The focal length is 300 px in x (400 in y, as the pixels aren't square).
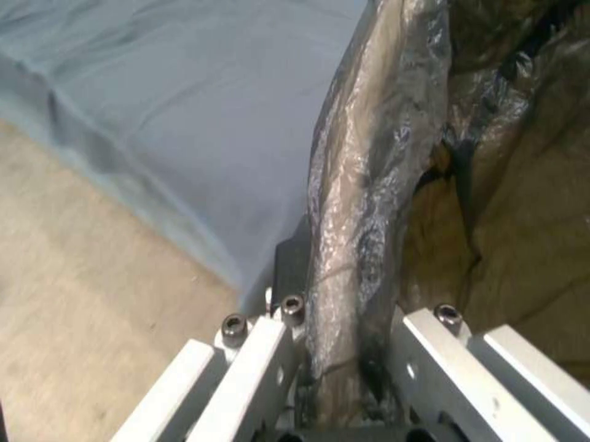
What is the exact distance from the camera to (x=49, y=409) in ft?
1.56

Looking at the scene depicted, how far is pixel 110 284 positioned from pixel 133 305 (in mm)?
74

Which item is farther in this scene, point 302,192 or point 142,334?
point 142,334

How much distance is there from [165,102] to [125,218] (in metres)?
0.40

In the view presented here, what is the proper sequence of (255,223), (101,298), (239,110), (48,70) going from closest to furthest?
(255,223)
(239,110)
(48,70)
(101,298)

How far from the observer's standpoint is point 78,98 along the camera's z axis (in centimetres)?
41.5

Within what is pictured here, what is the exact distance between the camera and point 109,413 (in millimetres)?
468

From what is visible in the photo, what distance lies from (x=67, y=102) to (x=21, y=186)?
566 mm

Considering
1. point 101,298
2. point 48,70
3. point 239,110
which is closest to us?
point 239,110

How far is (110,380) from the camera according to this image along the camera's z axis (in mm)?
497

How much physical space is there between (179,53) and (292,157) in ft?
0.90

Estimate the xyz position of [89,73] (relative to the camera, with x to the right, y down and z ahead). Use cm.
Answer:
(-30.9, -17.1, 44.5)

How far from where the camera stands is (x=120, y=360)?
20.27 inches

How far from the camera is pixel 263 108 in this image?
0.37 m

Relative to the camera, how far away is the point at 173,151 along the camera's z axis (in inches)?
13.20

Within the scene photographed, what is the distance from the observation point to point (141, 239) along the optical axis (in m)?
0.67

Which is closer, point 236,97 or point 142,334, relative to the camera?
point 236,97

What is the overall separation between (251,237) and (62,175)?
801mm

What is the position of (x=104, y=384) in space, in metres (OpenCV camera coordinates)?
(-0.317, 0.199, 0.494)

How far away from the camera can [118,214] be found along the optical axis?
0.71 m

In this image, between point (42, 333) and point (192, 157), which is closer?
point (192, 157)

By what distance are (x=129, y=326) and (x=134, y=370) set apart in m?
0.07

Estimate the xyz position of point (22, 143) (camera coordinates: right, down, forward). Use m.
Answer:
(-0.835, -0.188, 0.907)
